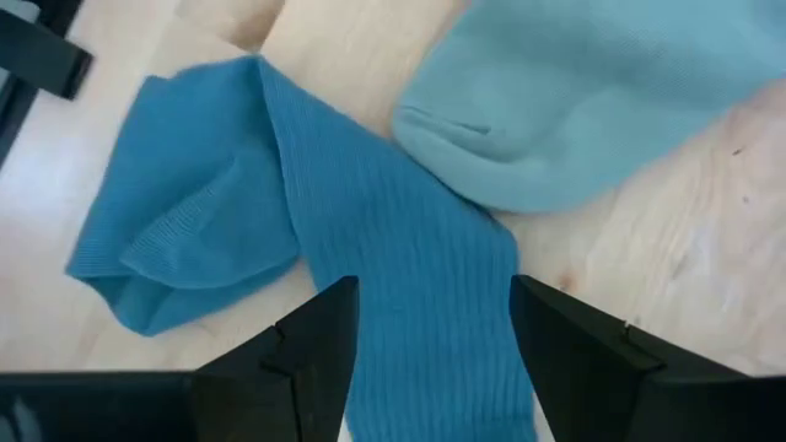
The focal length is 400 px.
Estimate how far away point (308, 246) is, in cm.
14.9
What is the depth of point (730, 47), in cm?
14.4
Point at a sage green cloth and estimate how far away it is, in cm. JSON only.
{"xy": [577, 100], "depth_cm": 15.0}
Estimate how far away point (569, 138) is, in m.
0.150
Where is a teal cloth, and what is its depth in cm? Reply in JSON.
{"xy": [367, 270], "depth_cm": 15.1}
